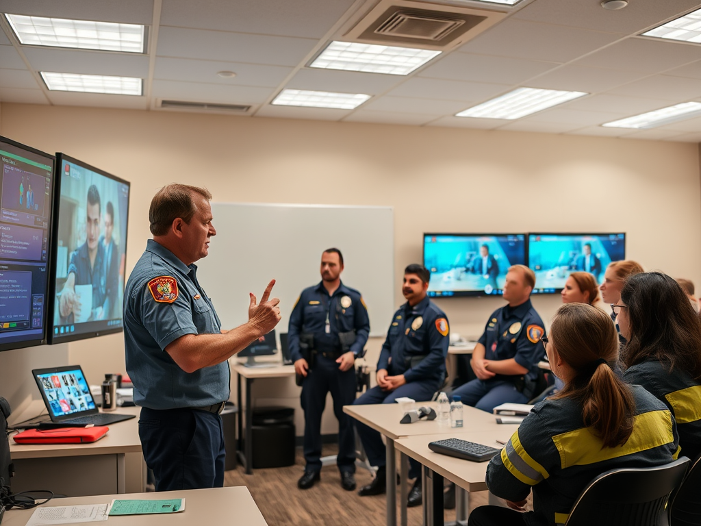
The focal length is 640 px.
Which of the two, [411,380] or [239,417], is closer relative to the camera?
[411,380]

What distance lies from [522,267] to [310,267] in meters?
2.17

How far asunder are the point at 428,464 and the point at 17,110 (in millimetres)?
4643

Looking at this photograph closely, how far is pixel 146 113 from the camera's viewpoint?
562 cm

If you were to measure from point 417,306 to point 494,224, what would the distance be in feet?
7.42

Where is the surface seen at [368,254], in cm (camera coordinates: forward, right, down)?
(618, 17, -8)

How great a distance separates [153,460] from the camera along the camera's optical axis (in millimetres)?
2162

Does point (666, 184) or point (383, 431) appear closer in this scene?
point (383, 431)

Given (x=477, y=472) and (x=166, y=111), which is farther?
(x=166, y=111)

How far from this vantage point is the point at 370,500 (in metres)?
4.29

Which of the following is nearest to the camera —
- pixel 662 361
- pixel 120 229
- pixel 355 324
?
pixel 662 361

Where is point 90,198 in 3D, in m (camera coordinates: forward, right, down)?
(3.32, -1.34, -0.33)

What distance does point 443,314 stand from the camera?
466cm

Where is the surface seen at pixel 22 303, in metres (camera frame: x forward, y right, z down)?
(2.60, -1.33, 0.16)

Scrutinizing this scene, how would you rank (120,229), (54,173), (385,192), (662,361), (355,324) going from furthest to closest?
(385,192) > (355,324) > (120,229) > (54,173) > (662,361)

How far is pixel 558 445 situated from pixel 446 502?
2452 millimetres

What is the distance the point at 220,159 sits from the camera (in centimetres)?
581

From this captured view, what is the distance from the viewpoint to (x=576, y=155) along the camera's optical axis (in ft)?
22.9

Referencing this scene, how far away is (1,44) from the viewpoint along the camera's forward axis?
396 centimetres

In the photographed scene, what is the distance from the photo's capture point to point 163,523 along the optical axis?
1.76 metres

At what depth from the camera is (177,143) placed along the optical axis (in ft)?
18.7

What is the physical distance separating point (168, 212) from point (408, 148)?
4468 mm

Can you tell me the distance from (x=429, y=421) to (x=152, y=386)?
1506 mm
